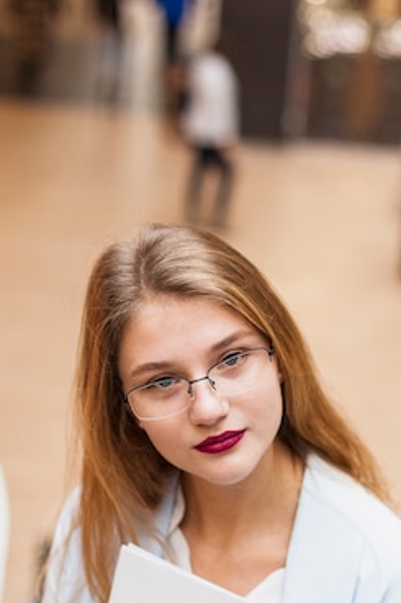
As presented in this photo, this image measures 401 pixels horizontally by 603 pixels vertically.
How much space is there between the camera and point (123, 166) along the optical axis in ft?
42.3

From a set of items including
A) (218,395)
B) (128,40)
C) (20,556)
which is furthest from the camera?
(128,40)

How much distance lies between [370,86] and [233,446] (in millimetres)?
12947

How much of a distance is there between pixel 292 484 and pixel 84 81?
14.5 m

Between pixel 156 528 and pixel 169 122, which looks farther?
pixel 169 122

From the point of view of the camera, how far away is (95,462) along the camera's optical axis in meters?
1.86

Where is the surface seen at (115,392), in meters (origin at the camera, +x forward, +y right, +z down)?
(1.83, -0.11, 0.11)

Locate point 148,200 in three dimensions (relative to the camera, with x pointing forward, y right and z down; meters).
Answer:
(11.69, -0.42, -0.80)

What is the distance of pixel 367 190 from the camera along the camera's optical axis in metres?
12.9

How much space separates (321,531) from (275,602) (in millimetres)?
113

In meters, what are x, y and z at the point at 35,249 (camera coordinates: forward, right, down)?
(10.36, -1.17, -0.36)

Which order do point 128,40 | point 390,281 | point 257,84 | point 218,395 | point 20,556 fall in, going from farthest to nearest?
1. point 128,40
2. point 257,84
3. point 390,281
4. point 20,556
5. point 218,395

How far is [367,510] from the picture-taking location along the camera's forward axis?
179cm

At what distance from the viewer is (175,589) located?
172 cm

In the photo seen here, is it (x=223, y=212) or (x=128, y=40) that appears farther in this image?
(x=128, y=40)

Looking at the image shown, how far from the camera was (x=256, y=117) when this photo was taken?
46.7ft

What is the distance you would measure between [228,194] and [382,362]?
3.17 metres

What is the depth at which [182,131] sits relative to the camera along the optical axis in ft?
36.4

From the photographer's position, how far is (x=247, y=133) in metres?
14.3

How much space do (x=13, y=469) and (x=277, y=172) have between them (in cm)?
710

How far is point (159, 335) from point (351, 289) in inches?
324

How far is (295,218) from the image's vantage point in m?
11.6

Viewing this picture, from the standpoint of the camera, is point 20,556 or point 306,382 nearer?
point 306,382
